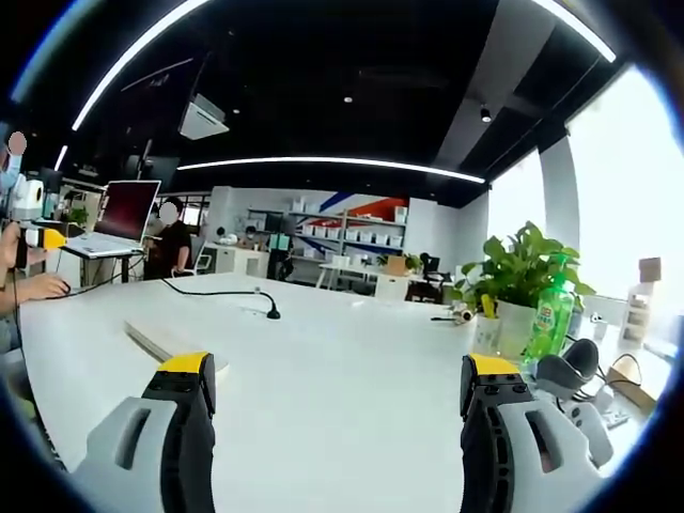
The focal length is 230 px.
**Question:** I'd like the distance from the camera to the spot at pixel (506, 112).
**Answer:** Approx. 1.71 metres.

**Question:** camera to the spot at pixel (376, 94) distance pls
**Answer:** Approx. 2.26 metres.

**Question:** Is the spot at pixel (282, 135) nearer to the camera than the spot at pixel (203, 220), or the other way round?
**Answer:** The spot at pixel (282, 135).

